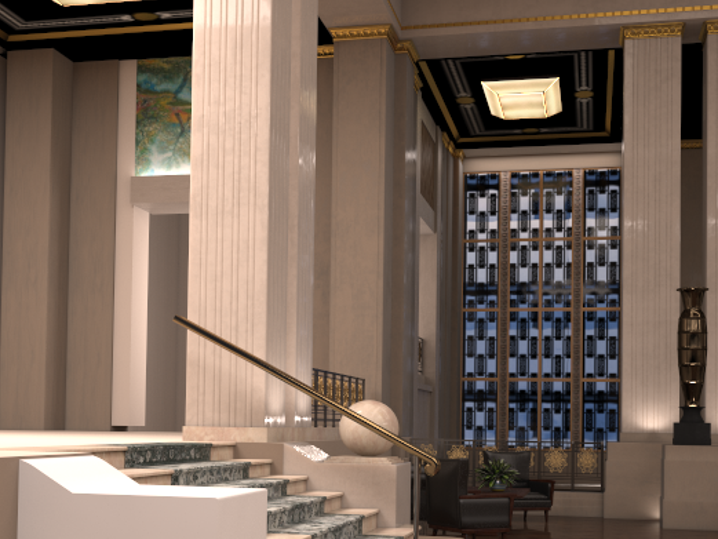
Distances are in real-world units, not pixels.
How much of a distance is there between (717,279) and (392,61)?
5.11 m

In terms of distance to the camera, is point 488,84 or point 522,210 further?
point 522,210

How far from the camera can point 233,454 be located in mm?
10016

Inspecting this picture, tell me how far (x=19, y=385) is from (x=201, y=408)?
7358 millimetres

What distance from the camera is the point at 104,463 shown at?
5.96 meters

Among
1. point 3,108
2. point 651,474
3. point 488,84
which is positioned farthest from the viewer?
point 488,84

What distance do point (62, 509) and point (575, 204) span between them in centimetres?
1930

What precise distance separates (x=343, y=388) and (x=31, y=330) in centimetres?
509

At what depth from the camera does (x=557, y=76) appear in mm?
19110

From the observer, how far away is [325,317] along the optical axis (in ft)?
54.7

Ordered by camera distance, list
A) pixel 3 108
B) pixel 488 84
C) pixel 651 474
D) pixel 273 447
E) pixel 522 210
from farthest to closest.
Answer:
pixel 522 210 > pixel 488 84 > pixel 3 108 > pixel 651 474 > pixel 273 447

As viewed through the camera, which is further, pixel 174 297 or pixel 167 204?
pixel 174 297

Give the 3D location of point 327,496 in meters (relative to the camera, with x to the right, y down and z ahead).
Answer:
(-0.24, 1.74, 9.20)

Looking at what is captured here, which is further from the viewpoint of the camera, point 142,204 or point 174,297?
point 174,297

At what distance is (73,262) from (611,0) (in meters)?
8.17

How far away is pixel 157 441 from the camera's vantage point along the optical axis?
31.1 ft

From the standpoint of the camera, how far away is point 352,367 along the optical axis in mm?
15792

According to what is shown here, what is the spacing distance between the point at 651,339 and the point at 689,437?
1947mm

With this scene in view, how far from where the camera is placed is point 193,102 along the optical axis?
34.5 feet

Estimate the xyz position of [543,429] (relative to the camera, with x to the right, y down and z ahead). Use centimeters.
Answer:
(349, 304, 2317)

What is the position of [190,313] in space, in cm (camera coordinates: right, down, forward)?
(-143, 37, 1028)

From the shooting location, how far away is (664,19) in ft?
53.0

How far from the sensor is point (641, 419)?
15.7 meters
